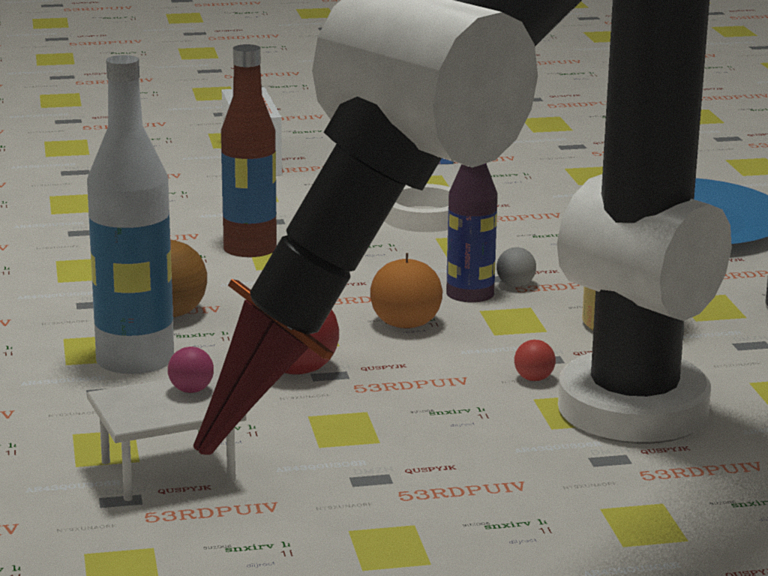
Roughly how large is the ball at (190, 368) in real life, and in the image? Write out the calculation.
Physical size ≈ 3.9 cm
Edge pixels: (190, 346), (190, 392)
Apparent size = 392 − 346 = 46 px
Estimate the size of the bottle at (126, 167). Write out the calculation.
Physical size ≈ 30.6 cm
Edge pixels: (123, 55), (134, 372)
Apparent size = √((134 − 123)² + (372 − 55)²) = 317 px
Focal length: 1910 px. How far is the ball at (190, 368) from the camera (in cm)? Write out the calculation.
Depth = focal length × physical size / apparent size = 1910 × 3.9 / 46 = 161.9 cm
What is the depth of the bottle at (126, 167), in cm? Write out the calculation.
Depth = focal length × physical size / apparent size = 1910 × 30.6 / 317 = 184.4 cm
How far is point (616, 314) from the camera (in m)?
1.704
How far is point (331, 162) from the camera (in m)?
1.322
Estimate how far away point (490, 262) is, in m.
2.004
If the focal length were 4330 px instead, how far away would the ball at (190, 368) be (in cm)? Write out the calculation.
Depth = focal length × physical size / apparent size = 4330 × 3.9 / 46 = 367.1 cm
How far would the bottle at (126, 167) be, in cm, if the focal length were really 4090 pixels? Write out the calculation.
Depth = focal length × physical size / apparent size = 4090 × 30.6 / 317 = 394.8 cm
